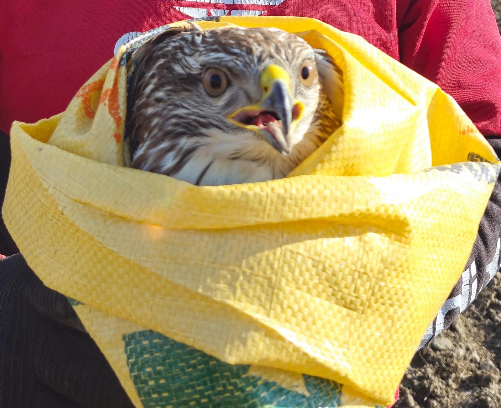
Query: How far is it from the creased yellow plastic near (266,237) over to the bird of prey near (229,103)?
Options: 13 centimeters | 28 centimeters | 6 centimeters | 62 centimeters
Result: 6 centimeters
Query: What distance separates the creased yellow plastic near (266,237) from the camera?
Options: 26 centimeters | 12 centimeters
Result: 26 centimeters
